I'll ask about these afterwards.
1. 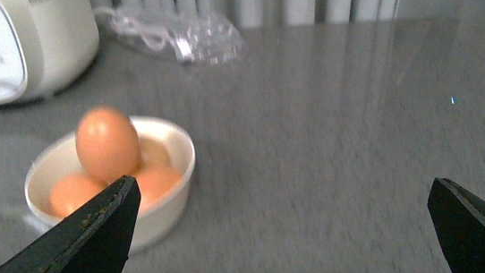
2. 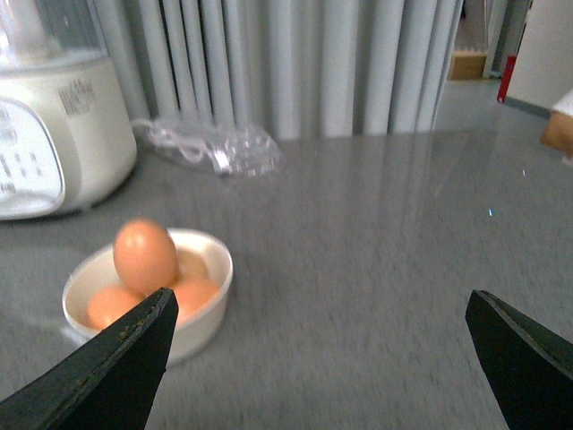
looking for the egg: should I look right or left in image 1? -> left
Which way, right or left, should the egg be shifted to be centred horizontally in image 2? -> right
